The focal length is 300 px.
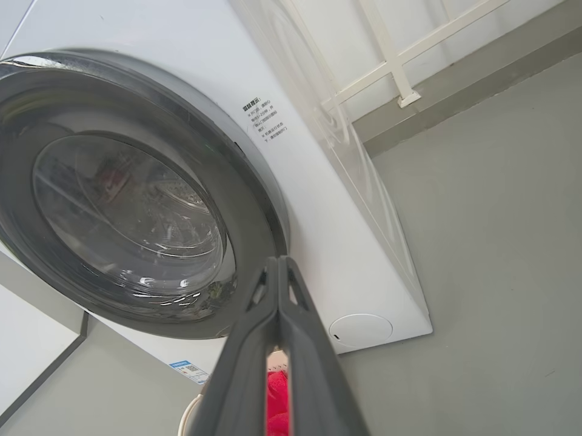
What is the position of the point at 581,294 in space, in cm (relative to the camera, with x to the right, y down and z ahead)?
(41.4, 11.0, 43.5)

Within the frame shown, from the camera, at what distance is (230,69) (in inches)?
10.91

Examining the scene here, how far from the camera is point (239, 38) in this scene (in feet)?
0.857

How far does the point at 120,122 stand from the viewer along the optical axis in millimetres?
286

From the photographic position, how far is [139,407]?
0.803 meters

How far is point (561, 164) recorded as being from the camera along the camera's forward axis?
619 millimetres

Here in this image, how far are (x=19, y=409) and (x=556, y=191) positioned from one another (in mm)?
2223

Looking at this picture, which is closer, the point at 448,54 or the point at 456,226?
the point at 456,226

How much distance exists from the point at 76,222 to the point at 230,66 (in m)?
0.370

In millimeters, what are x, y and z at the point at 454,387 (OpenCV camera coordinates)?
(237, 246, 440)

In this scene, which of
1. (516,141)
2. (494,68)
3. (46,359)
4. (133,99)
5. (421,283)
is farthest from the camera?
(46,359)

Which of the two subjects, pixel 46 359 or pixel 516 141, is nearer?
pixel 516 141

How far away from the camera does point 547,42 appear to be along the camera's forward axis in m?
0.818

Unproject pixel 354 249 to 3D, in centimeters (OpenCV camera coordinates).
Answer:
(8.3, 4.1, 39.6)

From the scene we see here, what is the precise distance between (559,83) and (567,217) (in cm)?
49.5

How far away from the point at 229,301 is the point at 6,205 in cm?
34.8

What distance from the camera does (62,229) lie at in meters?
0.442

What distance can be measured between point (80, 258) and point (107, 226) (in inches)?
2.92

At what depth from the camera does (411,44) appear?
0.913m

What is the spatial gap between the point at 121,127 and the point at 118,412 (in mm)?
947

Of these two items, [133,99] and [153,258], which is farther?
[153,258]

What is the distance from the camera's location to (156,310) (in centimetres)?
48.8

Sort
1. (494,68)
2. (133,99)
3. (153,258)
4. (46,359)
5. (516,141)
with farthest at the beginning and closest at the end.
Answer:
(46,359) > (494,68) > (516,141) > (153,258) > (133,99)
